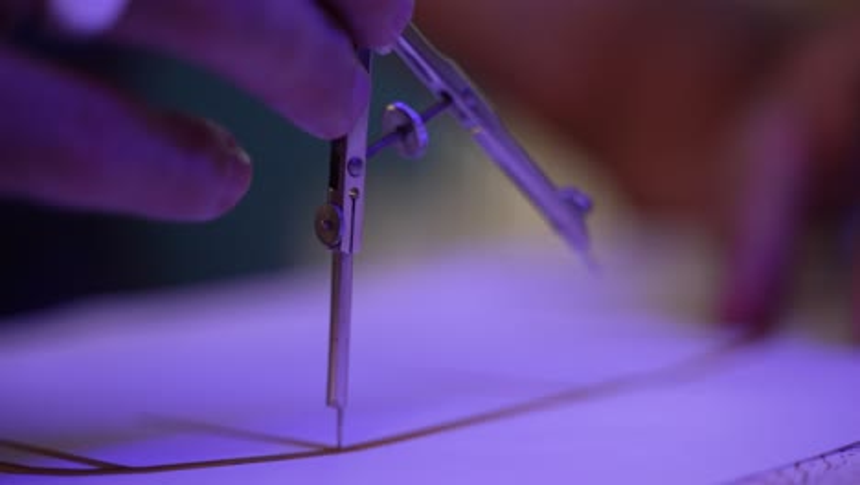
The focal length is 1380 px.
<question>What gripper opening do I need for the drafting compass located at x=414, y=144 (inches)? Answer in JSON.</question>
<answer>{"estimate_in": 1.8}</answer>
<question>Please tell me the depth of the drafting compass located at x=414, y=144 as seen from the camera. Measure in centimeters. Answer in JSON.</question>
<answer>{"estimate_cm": 23.9}</answer>
